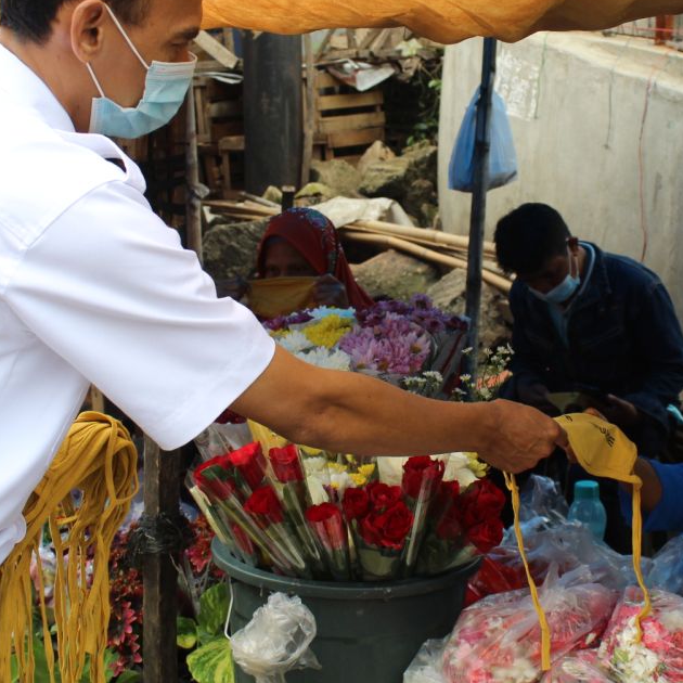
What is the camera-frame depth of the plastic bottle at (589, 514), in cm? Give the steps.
Edge pixels: (595, 480), (595, 538)
Real size across the line of sight ≈ 16.0 cm
Size in the image = 538 - 480 = 58 px
Focal length ≈ 1130 px
Distance = focal length * real size / size in the image = 1130 * 16.0 / 58 = 311.7 cm
